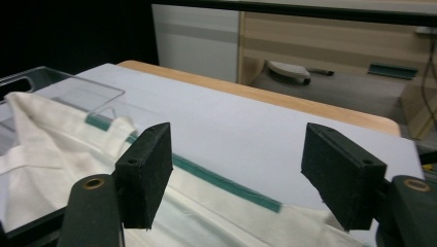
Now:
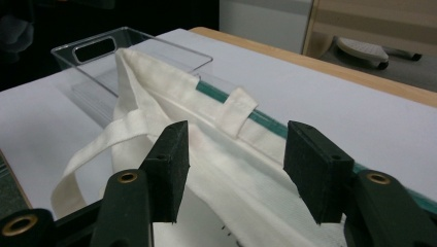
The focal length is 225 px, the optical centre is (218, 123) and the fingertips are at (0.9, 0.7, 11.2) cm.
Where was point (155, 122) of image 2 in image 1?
[38, 155]
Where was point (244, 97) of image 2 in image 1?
[123, 125]
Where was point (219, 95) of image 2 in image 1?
[103, 125]
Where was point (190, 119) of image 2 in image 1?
[83, 149]
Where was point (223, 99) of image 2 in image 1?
[106, 128]
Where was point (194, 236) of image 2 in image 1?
out of view
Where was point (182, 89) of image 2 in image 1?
[74, 123]
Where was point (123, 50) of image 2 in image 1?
[15, 94]
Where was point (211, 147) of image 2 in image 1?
[102, 170]
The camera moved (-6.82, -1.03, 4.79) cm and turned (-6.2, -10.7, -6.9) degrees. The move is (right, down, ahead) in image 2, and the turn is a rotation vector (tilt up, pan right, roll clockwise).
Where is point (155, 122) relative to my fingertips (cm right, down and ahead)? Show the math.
Same point in image 1: (38, 155)
Lens distortion: small
Without the rotation = (38, 155) rotated by (6.2, 10.7, 6.9) degrees = (98, 111)
Parallax in x = 98 - 155 = -57 px
Pixels from centre = 98 - 218 = -120 px
Depth = (focal length · move right - pixels from centre · move ahead) / parallax = (225 · (-6.82) - (-120) · 4.79) / (-57) = (-1534.5 - (-574.8)) / (-57) = -959.7 / (-57) = 16.8 cm
Right of the camera = (x - centre x) · depth / focal length = (155 - 218) · 16.8 / 225 = -4.7 cm
Down from the camera = (y - centre y) · depth / focal length = (122 - 123) · 16.8 / 225 = -0.1 cm
From the fingertips = (right, down, depth) - fingertips = (-4.7, -0.1, 16.8) - (0.9, 0.7, 11.2) = (-5.6, -0.8, 5.6) cm
Between the fingers? no
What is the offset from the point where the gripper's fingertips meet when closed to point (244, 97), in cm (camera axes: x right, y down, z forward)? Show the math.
Same point in image 1: (123, 125)
Lens distortion: small
Without the rotation = (123, 125) rotated by (6.2, 10.7, 6.9) degrees = (171, 93)
Parallax in x = 171 - 244 = -73 px
Pixels from centre = 171 - 218 = -47 px
Depth = (focal length · move right - pixels from centre · move ahead) / parallax = (225 · (-6.82) - (-47) · 4.79) / (-73) = (-1534.5 - (-225.13)) / (-73) = -1309.37 / (-73) = 17.9 cm
Right of the camera = (x - centre x) · depth / focal length = (244 - 218) · 17.9 / 225 = 2.1 cm
Down from the camera = (y - centre y) · depth / focal length = (97 - 123) · 17.9 / 225 = -2.1 cm
From the fingertips = (right, down, depth) - fingertips = (2.1, -2.1, 17.9) - (0.9, 0.7, 11.2) = (1.2, -2.8, 6.7) cm
Between the fingers? no
